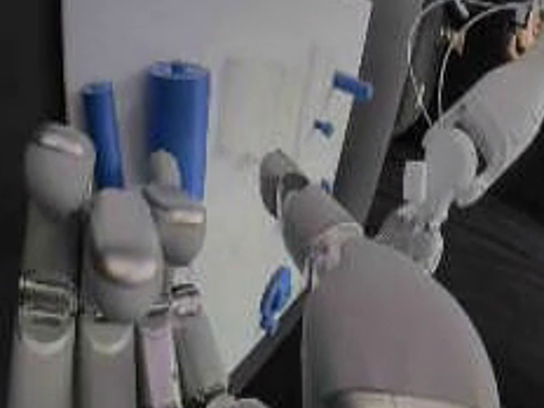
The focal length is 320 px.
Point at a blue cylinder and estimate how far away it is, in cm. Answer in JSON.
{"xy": [174, 92], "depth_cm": 14.3}
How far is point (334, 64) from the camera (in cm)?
32.0
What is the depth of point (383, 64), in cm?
48.7
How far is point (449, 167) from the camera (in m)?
0.384
